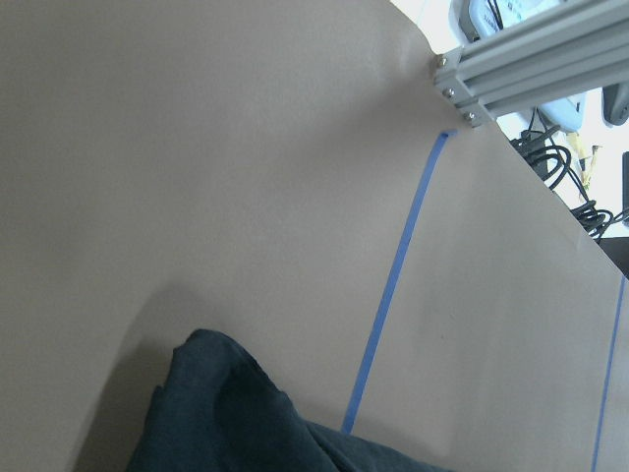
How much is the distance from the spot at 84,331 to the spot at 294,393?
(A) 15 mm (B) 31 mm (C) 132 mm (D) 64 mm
C
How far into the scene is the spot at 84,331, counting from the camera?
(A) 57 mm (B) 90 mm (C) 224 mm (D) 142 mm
C
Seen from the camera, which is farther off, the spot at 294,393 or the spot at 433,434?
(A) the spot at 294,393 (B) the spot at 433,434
B
